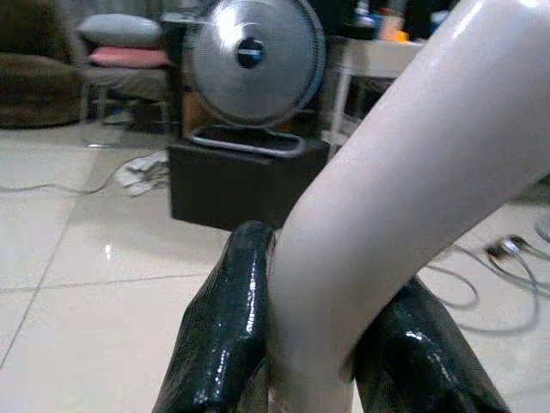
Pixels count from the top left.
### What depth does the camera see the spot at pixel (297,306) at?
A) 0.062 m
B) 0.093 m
A)

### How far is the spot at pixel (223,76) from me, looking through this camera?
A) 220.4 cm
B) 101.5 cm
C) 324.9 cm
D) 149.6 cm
B)

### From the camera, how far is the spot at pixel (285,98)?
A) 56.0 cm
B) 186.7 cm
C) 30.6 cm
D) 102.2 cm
D)

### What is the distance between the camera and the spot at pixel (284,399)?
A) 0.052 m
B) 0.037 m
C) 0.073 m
C)

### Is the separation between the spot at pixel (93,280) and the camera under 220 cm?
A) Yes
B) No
A)

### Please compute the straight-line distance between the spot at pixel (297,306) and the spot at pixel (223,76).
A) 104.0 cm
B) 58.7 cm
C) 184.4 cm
A)

